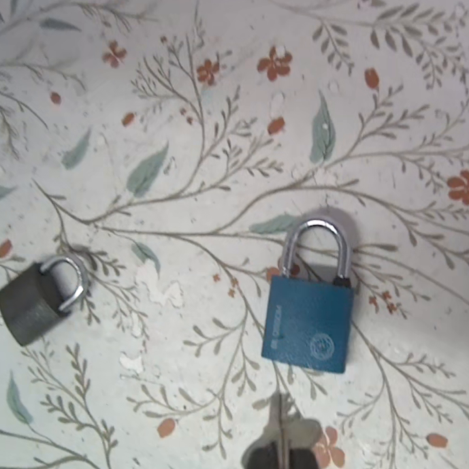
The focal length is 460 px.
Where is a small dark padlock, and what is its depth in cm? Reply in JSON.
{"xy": [37, 304], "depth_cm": 23.4}
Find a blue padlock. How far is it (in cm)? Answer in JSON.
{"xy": [309, 310], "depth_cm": 19.6}
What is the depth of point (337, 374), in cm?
20.5
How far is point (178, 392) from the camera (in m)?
0.224
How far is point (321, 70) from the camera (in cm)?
21.9
